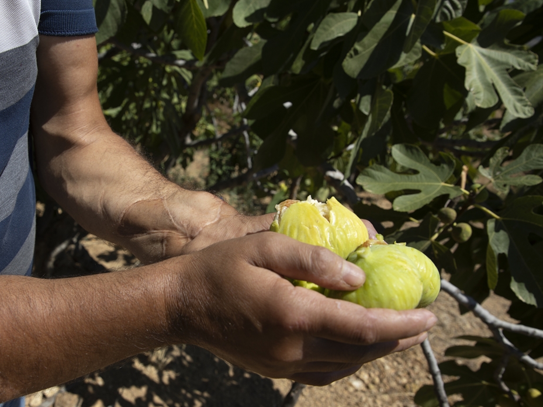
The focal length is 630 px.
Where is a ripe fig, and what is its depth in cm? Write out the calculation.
Position in the image: (392, 277)
Opposite edges: (329, 291), (440, 279)
Apparent span = sqrt((440 - 329)^2 + (291 - 279)^2) = 112 px
Real span: about 7.0 cm
Depth = focal length * real span / apparent span = 630 * 7.0 / 112 = 39.4 cm
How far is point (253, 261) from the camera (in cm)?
37.3
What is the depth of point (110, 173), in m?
0.573
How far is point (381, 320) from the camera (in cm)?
35.6
